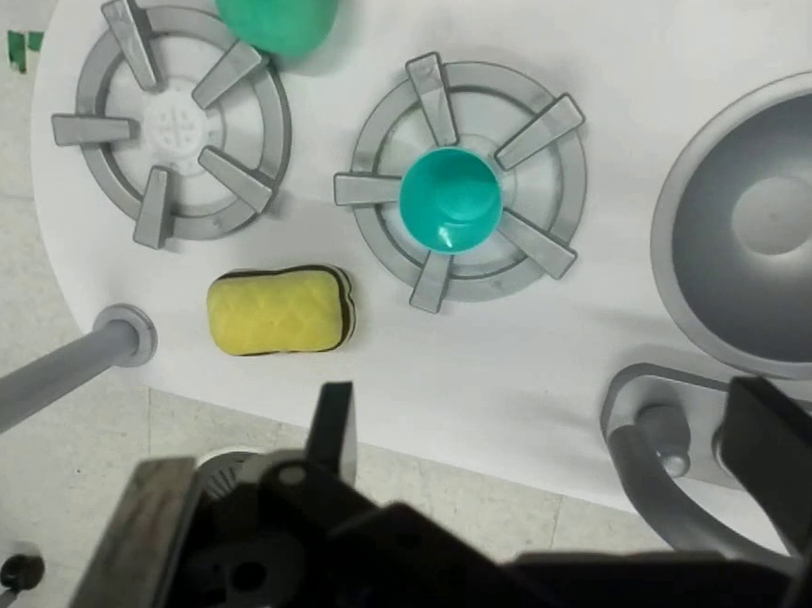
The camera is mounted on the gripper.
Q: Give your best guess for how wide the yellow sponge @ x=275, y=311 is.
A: 5.3 cm
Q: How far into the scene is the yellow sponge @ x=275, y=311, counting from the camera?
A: 43.0 cm
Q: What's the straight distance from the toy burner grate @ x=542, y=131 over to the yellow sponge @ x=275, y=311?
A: 19.4 cm
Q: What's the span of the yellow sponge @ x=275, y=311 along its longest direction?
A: 9.5 cm
